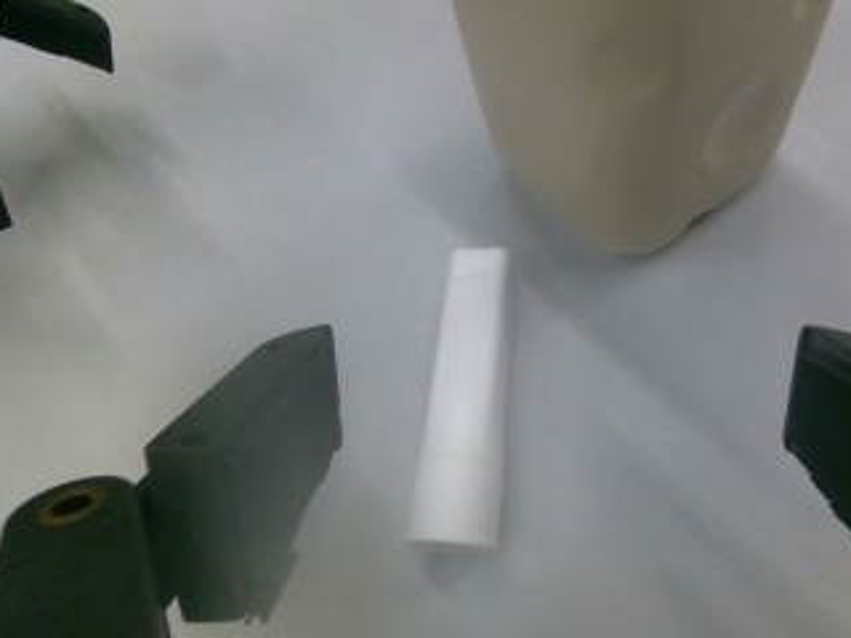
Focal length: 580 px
Any idea how wide the tube is? Answer in centimeters.
Answer: 2.1
Who's closer to the camera, the cup or the tube?
Answer: cup
